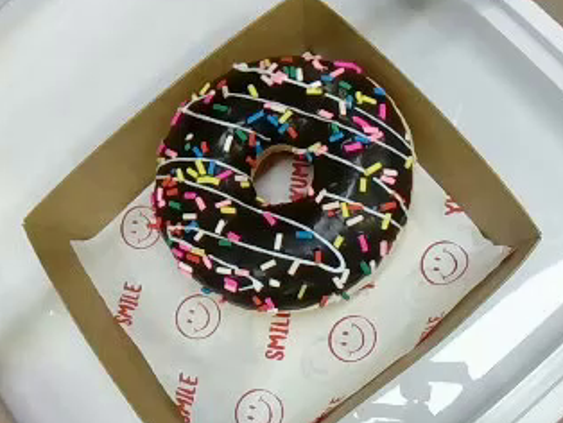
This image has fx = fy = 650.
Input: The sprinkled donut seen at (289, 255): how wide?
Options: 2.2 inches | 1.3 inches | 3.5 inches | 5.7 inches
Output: 3.5 inches
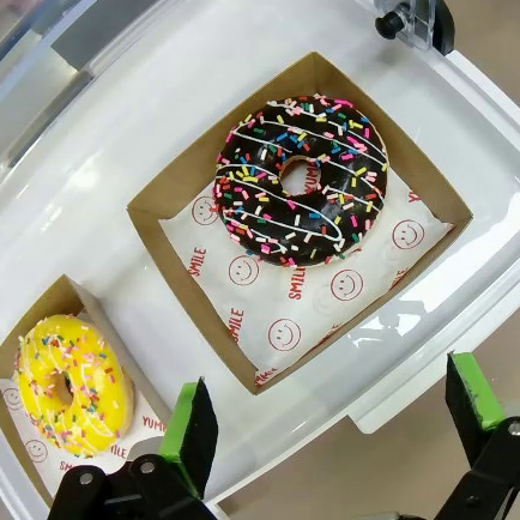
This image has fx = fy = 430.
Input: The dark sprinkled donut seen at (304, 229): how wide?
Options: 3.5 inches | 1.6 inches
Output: 3.5 inches
